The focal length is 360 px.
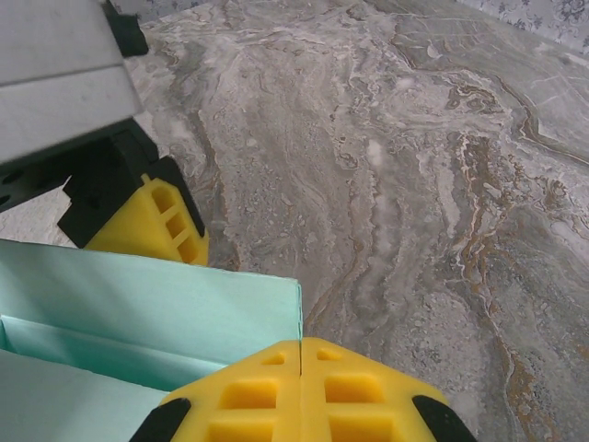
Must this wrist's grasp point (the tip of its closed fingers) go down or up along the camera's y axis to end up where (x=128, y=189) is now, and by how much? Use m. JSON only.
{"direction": "up", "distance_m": 0.048}

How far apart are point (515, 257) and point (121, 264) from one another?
234mm

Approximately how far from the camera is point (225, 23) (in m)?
0.508

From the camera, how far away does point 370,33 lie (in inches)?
17.51

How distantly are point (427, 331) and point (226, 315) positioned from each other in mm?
144

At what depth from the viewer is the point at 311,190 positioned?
0.962 feet

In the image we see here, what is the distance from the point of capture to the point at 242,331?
4.59 inches

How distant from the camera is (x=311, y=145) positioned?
327mm

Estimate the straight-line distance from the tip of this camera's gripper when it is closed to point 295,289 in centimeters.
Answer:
1.9

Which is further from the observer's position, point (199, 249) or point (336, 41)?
point (336, 41)

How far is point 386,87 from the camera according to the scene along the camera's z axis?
1.215 feet

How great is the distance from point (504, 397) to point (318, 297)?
0.114 metres

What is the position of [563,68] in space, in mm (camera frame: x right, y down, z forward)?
(268, -153, 357)

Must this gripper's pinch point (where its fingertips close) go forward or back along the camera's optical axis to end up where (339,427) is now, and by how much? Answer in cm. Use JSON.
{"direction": "back", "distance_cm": 3.6}

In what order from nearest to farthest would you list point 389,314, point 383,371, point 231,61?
point 383,371, point 389,314, point 231,61

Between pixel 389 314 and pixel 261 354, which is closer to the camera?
pixel 261 354

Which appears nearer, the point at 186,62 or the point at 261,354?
the point at 261,354

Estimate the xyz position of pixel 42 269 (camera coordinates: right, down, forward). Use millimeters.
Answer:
(-92, 17, 130)

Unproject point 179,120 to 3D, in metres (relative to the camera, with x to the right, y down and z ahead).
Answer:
(-0.121, -0.106, 0.374)

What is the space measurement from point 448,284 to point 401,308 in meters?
0.036

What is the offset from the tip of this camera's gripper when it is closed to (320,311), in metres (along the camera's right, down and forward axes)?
(0.015, 0.022, 0.135)

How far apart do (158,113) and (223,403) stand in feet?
1.241

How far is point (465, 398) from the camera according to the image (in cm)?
18.9

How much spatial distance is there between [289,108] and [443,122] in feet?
0.487

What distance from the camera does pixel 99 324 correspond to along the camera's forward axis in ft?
0.444

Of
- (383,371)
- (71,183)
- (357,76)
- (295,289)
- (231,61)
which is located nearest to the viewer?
(383,371)

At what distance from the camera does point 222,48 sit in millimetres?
464
